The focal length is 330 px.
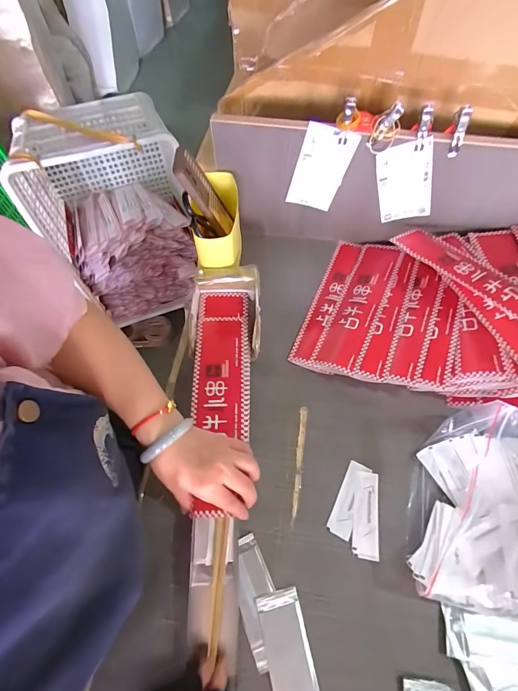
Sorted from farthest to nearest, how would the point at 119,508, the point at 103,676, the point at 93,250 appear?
the point at 93,250, the point at 103,676, the point at 119,508

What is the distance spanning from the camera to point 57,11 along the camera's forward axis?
1892 mm

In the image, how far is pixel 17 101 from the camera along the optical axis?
161.6 cm

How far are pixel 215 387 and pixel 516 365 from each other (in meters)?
0.388

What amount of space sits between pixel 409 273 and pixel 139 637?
2.033 feet

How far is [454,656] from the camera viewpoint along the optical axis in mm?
352

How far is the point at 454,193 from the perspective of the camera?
51.5 centimetres

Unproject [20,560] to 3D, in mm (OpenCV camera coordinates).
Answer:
(-145, 131, 200)

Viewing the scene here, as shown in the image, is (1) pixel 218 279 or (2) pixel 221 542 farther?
(1) pixel 218 279

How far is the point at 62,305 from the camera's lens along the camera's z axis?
0.308m

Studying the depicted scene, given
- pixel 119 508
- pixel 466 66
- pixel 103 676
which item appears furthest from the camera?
pixel 466 66

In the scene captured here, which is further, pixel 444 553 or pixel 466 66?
pixel 466 66

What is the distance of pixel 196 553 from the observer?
1.254 ft

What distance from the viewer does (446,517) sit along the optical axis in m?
0.403

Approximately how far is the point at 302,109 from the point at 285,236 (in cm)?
20.6

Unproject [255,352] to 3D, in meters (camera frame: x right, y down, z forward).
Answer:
(-0.005, 0.011, 0.508)

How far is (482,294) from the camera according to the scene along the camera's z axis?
0.465 m

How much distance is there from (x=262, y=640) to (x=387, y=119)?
0.656 m

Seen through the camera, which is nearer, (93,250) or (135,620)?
(135,620)

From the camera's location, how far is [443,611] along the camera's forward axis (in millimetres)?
373

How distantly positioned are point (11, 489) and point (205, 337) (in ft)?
1.062

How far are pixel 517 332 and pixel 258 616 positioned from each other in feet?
1.552

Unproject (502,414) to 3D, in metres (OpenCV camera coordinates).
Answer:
(0.266, 0.075, 0.358)
